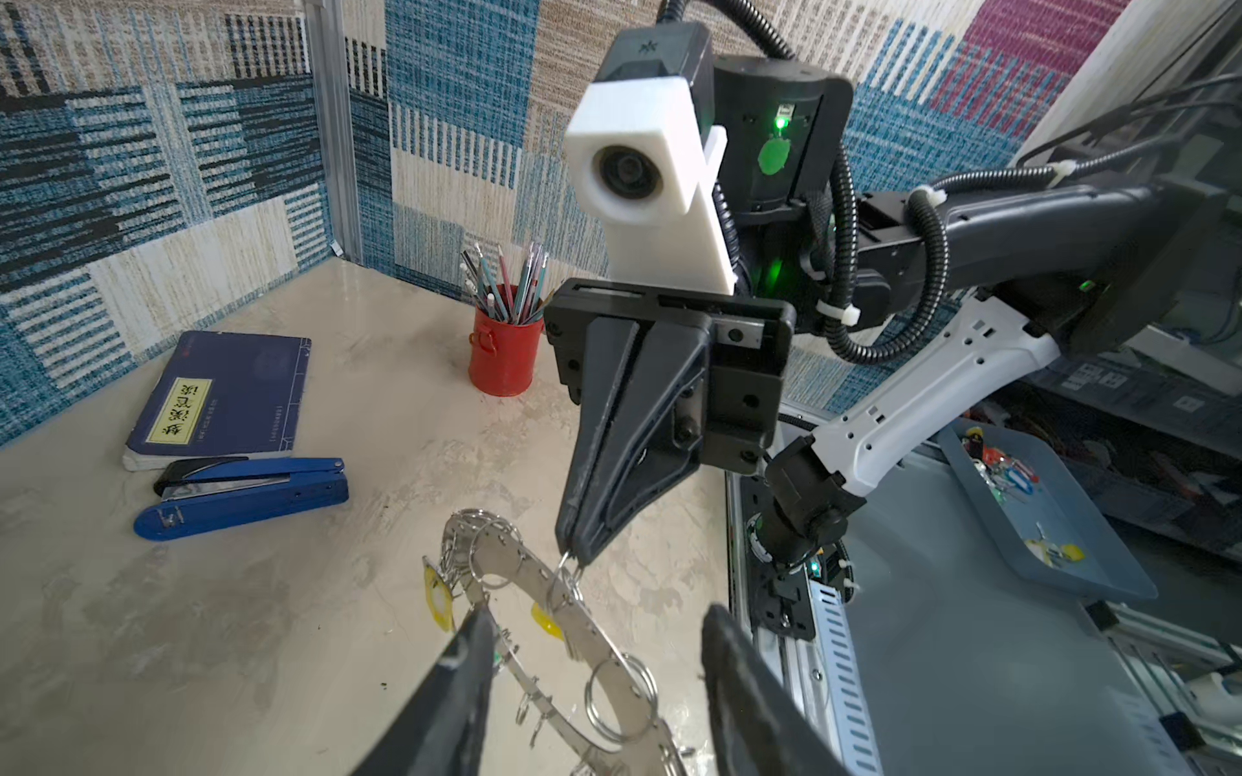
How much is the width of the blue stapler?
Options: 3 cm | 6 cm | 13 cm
6 cm
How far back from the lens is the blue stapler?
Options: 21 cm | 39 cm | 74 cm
39 cm
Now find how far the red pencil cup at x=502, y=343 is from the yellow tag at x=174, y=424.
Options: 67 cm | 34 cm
34 cm
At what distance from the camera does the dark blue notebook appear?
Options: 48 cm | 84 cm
48 cm
